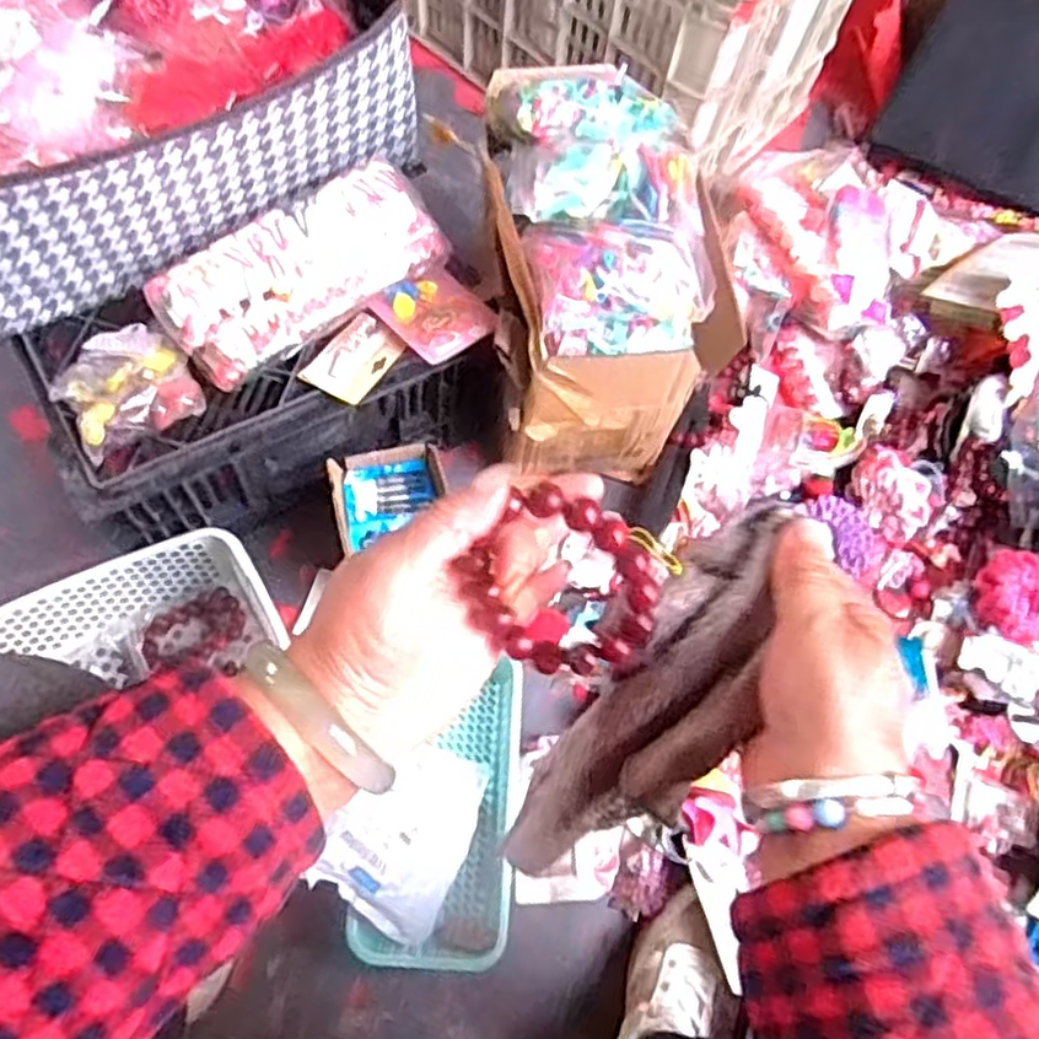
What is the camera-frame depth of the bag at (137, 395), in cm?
66.1
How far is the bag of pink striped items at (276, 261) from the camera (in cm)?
69.2
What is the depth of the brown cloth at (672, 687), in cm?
38.0
